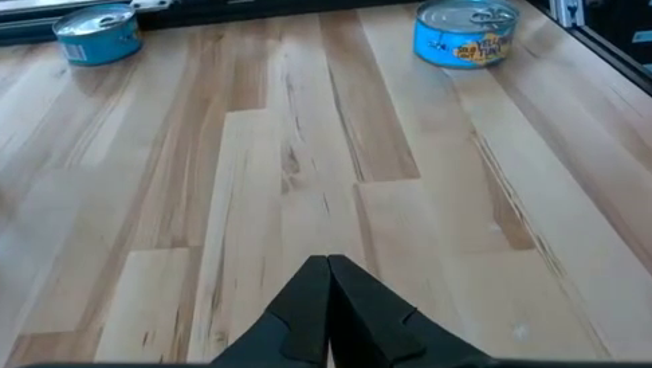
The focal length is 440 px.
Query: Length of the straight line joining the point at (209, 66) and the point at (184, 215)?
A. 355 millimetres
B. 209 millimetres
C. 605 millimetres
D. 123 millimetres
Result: B. 209 millimetres
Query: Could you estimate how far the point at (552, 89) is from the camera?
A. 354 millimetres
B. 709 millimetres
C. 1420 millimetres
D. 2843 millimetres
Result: A. 354 millimetres
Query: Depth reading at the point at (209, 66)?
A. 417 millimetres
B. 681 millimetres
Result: A. 417 millimetres
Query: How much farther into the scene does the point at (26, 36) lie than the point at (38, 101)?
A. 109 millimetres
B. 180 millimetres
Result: A. 109 millimetres
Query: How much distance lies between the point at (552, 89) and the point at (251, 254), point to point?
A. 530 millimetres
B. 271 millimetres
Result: B. 271 millimetres
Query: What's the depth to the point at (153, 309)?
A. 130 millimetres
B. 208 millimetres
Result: B. 208 millimetres
